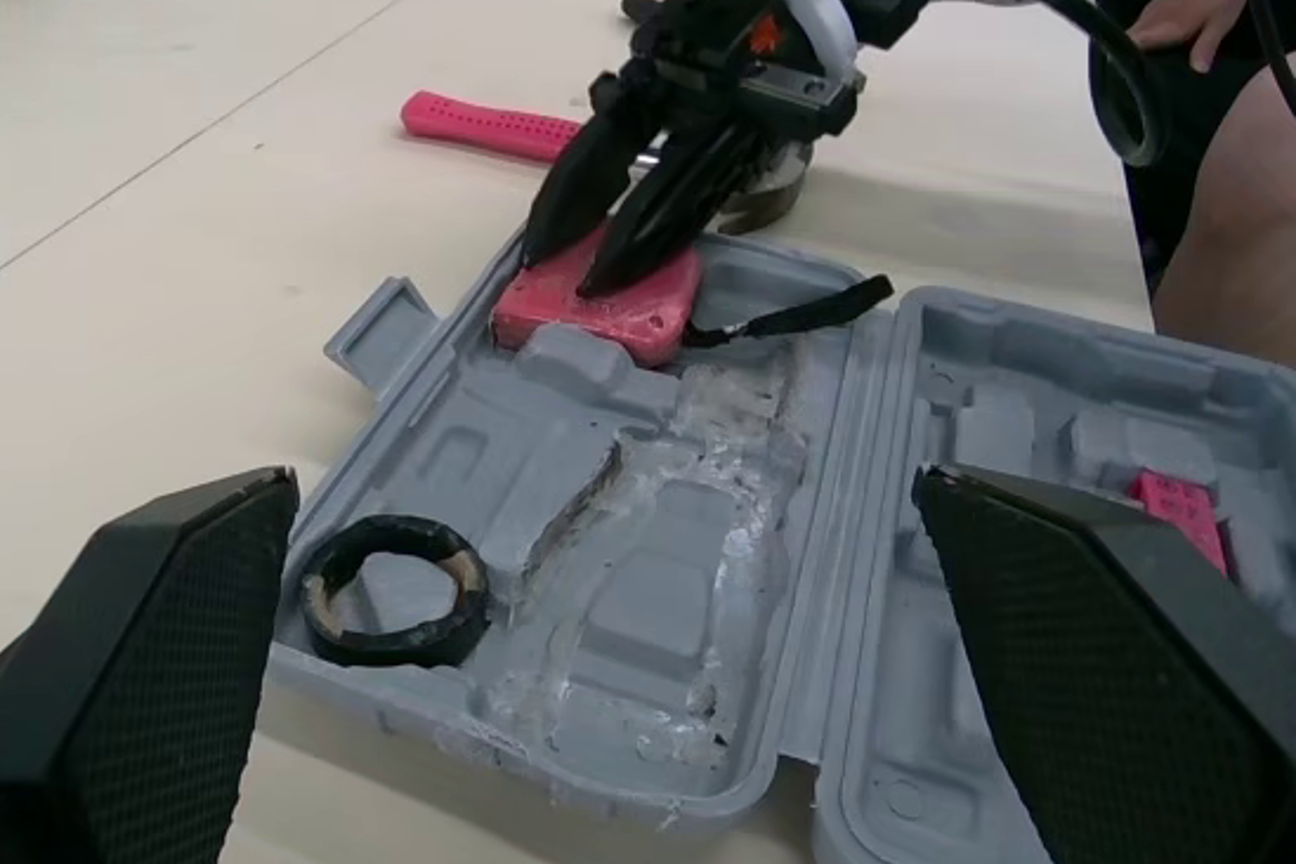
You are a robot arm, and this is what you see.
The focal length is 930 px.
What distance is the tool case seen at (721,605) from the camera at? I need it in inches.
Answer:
Roughly 8.6 in
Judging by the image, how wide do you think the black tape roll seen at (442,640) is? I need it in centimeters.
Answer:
Roughly 4.1 cm
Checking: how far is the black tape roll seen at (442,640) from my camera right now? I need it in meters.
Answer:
Roughly 0.201 m
